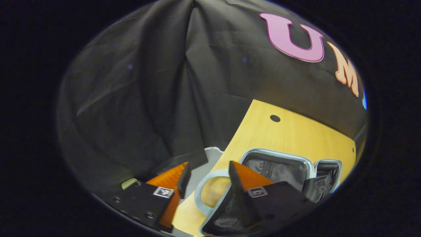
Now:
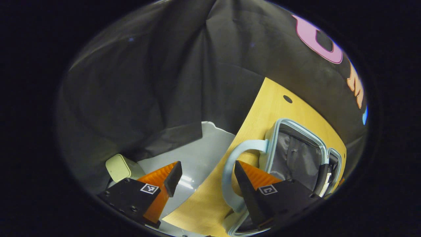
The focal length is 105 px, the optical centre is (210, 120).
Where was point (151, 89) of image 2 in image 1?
[153, 127]
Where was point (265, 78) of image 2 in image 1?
[253, 100]
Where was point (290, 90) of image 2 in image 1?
[279, 106]
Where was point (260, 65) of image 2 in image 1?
[245, 88]
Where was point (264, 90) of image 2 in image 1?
[249, 116]
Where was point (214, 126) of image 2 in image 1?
[219, 150]
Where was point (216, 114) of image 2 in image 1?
[218, 139]
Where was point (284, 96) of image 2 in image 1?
[271, 116]
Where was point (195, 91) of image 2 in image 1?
[192, 123]
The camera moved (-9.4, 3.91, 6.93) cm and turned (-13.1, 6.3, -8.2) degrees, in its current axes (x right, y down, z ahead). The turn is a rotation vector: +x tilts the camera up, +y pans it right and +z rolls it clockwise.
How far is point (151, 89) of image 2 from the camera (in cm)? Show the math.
Match in image 1: (153, 127)
Lens distortion: too large to triangulate
Depth ≈ 39.6 cm
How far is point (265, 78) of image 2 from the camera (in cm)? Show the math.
Match in image 1: (253, 100)
Lens distortion: too large to triangulate
Depth ≈ 47.3 cm
